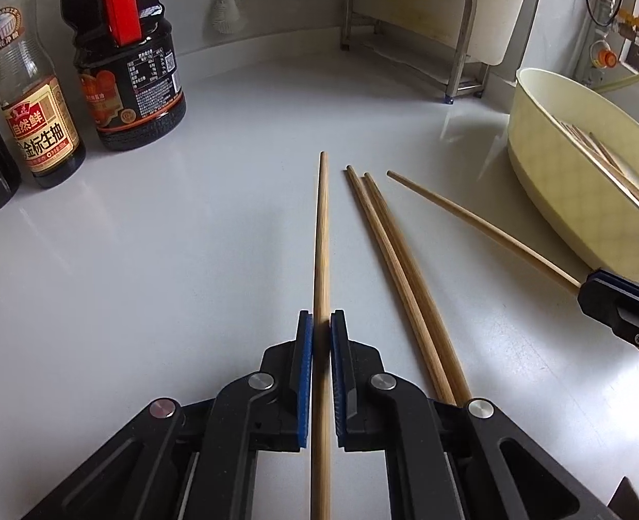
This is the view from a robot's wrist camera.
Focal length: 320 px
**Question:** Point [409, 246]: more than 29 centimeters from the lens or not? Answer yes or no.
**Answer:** no

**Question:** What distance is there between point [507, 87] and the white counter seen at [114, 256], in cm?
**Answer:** around 46.0 centimeters

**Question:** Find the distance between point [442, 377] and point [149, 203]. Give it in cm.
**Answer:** around 22.7 centimeters

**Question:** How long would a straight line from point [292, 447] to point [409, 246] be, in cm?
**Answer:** around 15.3 centimeters

